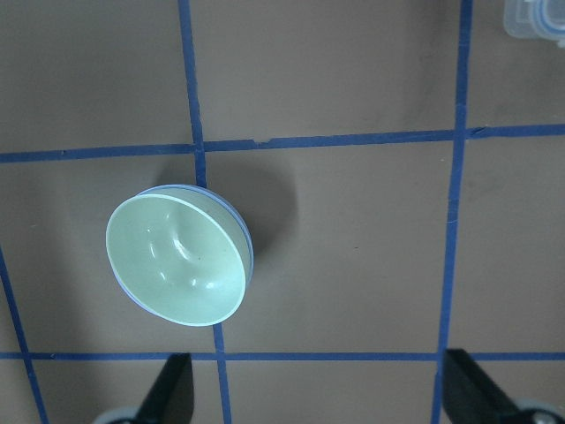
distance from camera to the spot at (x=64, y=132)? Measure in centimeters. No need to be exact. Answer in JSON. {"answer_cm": 40}
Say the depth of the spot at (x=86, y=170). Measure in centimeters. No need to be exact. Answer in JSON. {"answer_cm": 41}
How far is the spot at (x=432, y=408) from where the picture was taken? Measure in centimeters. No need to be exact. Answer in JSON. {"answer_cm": 46}
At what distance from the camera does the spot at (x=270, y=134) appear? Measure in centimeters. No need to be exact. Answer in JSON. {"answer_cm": 39}
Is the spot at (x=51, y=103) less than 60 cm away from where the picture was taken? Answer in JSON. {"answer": true}
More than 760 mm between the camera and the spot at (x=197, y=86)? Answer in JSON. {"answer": false}
